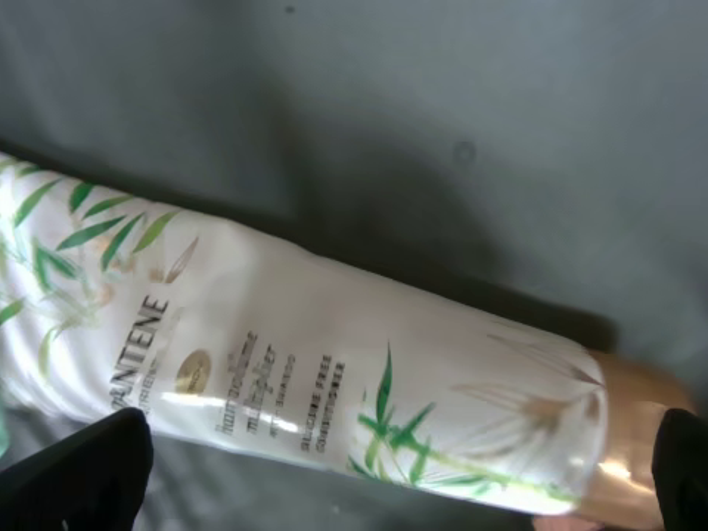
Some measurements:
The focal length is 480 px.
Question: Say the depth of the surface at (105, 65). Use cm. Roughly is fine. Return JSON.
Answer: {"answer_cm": 13}

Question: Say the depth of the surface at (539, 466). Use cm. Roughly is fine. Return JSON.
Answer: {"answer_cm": 11}

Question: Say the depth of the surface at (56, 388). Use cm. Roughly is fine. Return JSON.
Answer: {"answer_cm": 13}

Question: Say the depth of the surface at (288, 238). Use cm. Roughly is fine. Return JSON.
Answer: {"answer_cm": 15}

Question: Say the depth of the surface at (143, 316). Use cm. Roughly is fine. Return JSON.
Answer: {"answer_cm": 12}

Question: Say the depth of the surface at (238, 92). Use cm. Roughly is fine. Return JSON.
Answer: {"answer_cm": 14}

